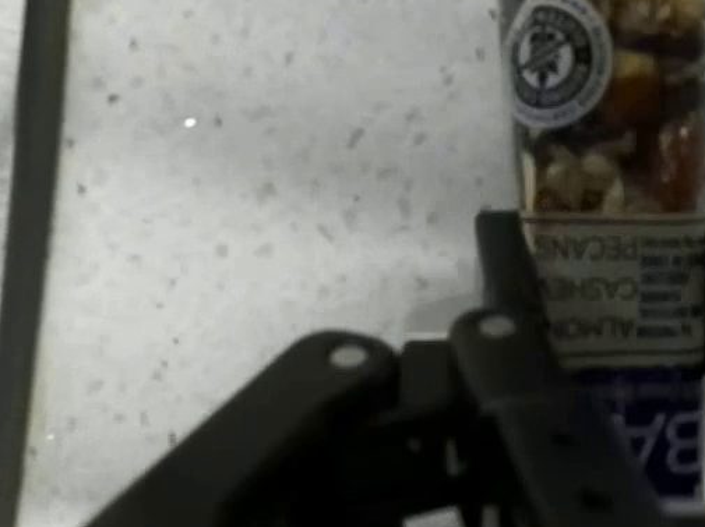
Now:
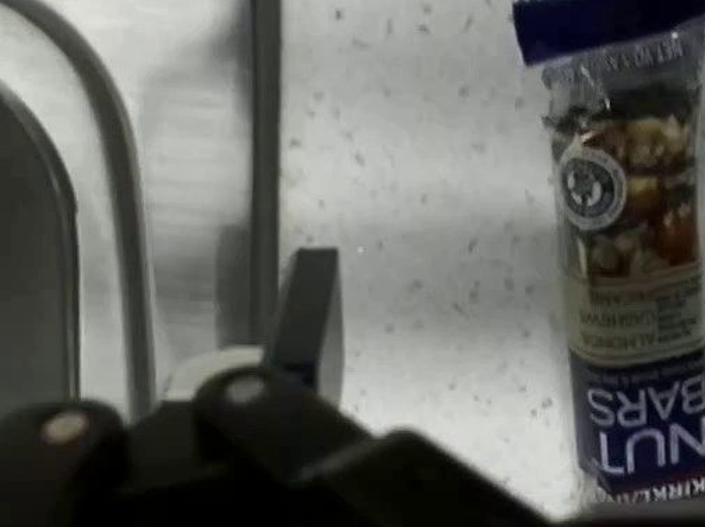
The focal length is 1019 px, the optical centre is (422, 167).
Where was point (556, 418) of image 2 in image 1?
hidden
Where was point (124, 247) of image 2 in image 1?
out of view
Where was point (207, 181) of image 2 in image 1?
out of view
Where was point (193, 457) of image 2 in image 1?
on the gripper
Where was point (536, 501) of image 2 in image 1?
out of view
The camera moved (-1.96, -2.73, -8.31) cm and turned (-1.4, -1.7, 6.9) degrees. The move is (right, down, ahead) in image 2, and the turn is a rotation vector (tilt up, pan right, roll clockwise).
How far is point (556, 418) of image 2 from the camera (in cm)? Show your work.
Match in image 1: hidden, so can't triangulate
Depth by eye ≈ 27.7 cm
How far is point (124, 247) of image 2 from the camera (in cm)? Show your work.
Match in image 1: out of view, so can't triangulate
Depth by eye ≈ 25.2 cm
